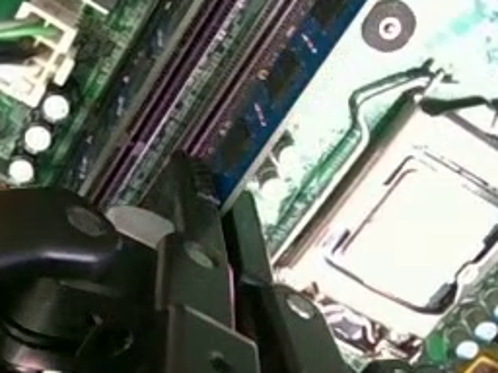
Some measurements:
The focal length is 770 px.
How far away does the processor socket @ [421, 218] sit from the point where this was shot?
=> 7.5 inches.
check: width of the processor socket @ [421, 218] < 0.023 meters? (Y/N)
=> N.
